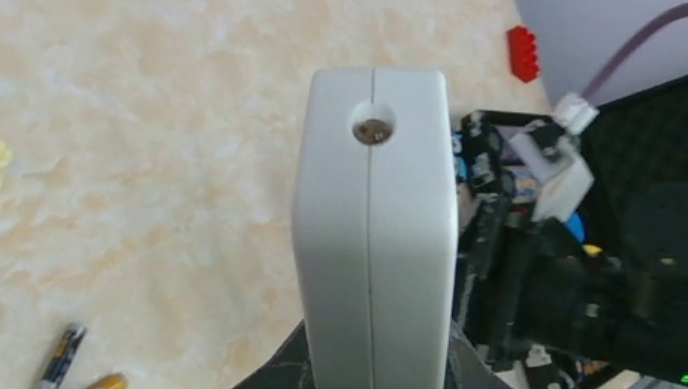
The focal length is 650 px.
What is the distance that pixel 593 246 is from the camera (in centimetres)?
72.7

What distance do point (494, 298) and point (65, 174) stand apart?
25.6 centimetres

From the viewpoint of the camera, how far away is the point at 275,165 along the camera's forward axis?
488 mm

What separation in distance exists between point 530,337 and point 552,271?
41 mm

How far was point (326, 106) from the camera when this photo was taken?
8.9 cm

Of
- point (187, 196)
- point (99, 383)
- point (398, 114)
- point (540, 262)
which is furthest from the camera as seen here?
point (187, 196)

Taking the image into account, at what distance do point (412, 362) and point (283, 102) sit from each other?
0.44 m

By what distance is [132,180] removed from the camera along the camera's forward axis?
0.41 m

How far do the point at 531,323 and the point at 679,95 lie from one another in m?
0.50

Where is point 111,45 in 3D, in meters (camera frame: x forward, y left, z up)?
(0.428, 0.147, 0.094)

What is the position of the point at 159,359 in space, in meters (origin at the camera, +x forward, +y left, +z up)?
(0.376, 0.107, -0.097)

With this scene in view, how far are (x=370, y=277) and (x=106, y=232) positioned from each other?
335 mm

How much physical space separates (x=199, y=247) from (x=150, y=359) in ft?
0.26

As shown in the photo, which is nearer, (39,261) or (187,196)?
(39,261)

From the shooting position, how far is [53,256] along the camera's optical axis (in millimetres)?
357

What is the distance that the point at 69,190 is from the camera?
1.235 ft

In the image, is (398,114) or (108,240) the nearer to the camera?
(398,114)

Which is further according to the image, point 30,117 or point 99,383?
point 30,117

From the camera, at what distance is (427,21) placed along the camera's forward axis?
69.8cm

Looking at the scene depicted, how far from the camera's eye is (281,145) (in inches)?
19.57

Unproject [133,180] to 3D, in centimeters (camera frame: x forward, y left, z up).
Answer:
(40.5, 12.8, 0.8)

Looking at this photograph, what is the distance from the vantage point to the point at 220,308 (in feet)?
1.36

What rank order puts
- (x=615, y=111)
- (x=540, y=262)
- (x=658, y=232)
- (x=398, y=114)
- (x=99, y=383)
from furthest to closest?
(x=615, y=111), (x=540, y=262), (x=99, y=383), (x=658, y=232), (x=398, y=114)
